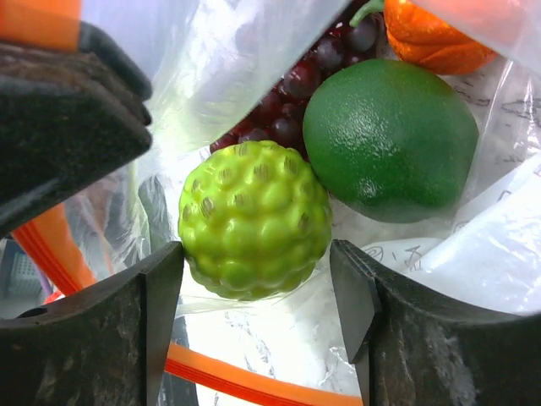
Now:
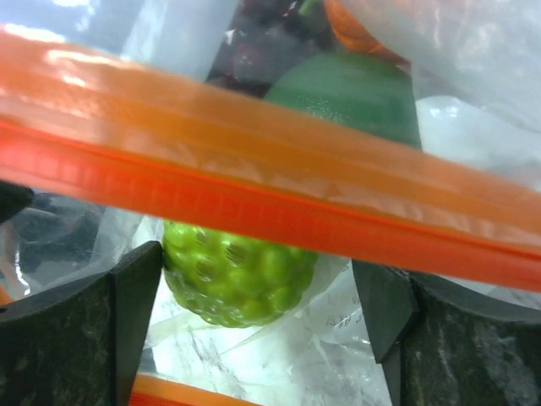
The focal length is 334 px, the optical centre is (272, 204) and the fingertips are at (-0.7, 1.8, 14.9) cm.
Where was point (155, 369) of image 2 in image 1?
[187, 344]
